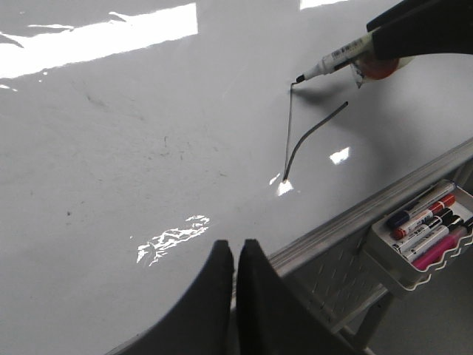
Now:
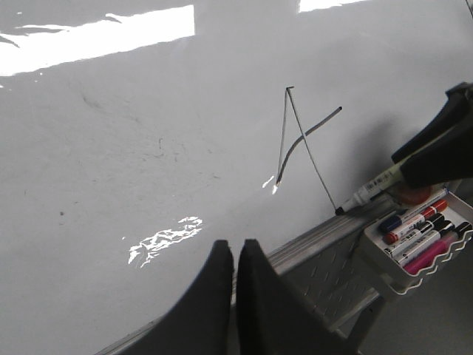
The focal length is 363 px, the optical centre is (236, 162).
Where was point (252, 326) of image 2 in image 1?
on the gripper
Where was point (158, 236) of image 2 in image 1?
[165, 235]
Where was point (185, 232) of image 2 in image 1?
[192, 231]
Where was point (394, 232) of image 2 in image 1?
[402, 228]
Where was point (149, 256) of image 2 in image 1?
[157, 255]
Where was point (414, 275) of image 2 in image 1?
[422, 271]
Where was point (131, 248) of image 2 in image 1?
[139, 248]
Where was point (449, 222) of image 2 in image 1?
[458, 216]
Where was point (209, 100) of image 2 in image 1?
[214, 97]
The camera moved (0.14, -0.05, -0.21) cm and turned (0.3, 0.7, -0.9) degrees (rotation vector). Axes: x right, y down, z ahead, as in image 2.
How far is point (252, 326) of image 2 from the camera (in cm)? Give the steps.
Match in image 1: it moves with the camera, so can't triangulate
Depth ≈ 7.5 cm
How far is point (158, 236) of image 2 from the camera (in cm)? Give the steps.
Match in image 1: (165, 235)
Lens distortion: small
Corrected for the turn = (165, 235) rotated by (-0.3, -0.7, 0.9) degrees = (159, 236)
Disparity in x = 159 - 158 = 1 px, too small to triangulate
Depth ≈ 23.2 cm
